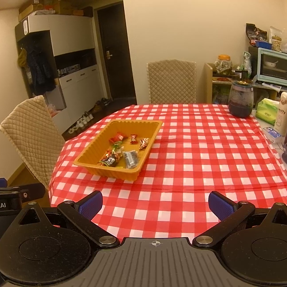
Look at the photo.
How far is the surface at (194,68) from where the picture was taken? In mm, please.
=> 1253 millimetres.
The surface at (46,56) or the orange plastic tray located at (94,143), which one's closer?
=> The orange plastic tray located at (94,143).
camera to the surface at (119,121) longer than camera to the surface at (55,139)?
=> No.
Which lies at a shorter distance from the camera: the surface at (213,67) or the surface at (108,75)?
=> The surface at (213,67).
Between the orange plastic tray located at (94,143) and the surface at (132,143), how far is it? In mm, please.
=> 141 millimetres.
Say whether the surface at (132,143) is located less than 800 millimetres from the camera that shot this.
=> Yes.
